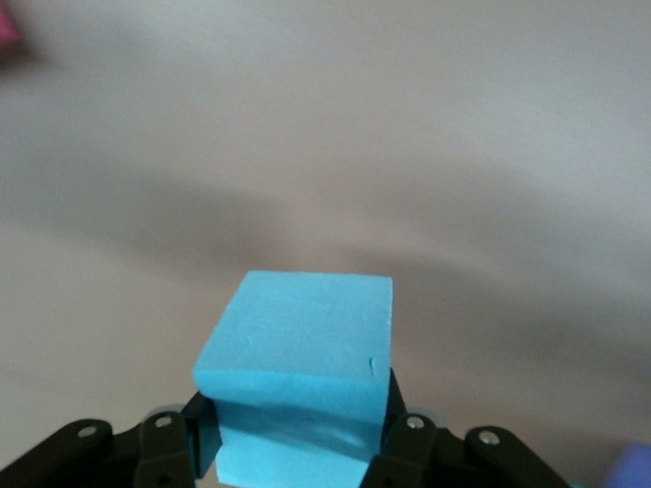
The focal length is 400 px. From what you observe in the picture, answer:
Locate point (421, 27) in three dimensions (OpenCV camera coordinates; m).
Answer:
(0.056, -0.134, 0.237)

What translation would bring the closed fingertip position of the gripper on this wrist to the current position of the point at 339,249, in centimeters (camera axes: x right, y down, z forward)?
(1.8, -6.1, 12.7)

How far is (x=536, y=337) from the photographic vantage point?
1.023 feet

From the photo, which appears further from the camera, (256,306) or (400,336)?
(400,336)

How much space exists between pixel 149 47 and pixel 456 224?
0.768 feet

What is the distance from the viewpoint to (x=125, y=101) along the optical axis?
258 mm

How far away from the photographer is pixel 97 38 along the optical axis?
245 millimetres

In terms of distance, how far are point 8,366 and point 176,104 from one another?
27.9 cm

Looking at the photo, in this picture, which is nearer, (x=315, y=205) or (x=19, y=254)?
(x=315, y=205)

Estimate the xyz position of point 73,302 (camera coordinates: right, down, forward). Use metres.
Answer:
(-0.206, 0.044, 0.315)

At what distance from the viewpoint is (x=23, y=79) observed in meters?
0.256

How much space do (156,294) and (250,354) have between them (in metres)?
0.215

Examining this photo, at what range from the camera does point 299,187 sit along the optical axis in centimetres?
27.5

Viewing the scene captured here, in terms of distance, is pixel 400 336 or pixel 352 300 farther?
pixel 400 336

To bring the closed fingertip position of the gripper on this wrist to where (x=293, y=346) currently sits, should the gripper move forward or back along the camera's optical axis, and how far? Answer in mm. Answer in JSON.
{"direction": "back", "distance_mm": 36}

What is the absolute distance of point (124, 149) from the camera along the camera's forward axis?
27.0cm

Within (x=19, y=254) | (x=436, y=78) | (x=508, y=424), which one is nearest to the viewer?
(x=436, y=78)

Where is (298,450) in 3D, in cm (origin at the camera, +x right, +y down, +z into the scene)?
(-1.0, 6.7, 13.0)

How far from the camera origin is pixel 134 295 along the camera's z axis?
1.019 ft

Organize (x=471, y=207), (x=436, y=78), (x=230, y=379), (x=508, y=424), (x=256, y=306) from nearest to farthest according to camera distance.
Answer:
(x=230, y=379), (x=256, y=306), (x=436, y=78), (x=471, y=207), (x=508, y=424)

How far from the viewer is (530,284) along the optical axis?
11.64 inches

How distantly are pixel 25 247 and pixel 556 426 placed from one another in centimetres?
46.2

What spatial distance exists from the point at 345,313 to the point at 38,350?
1.064 ft

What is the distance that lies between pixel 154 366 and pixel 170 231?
127 mm

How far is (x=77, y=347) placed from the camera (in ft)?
1.086

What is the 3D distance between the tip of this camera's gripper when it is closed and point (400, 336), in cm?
16.6

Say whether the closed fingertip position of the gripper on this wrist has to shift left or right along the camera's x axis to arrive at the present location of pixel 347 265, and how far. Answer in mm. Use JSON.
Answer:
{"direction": "right", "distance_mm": 24}
